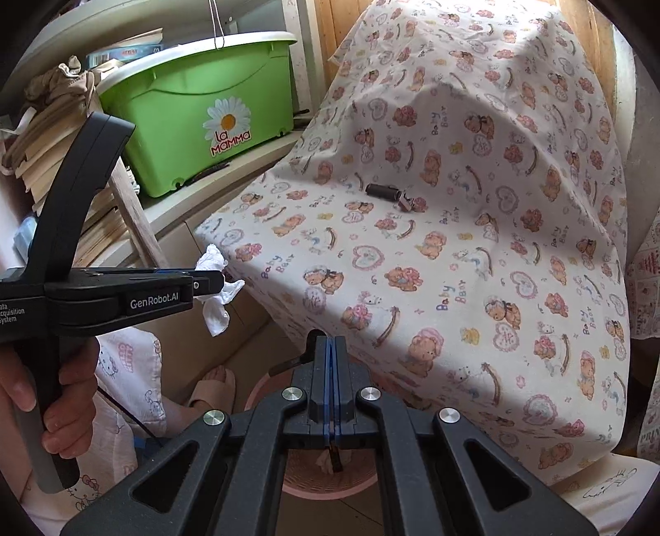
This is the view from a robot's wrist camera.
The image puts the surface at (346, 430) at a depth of 6.6 cm.
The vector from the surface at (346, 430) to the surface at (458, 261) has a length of 21.0 cm.
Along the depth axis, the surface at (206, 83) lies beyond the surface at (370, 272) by 8.7 cm.
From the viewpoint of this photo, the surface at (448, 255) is 23.5 cm away.
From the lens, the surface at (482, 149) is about 23.5 cm away.
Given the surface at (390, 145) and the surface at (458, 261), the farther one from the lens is the surface at (390, 145).
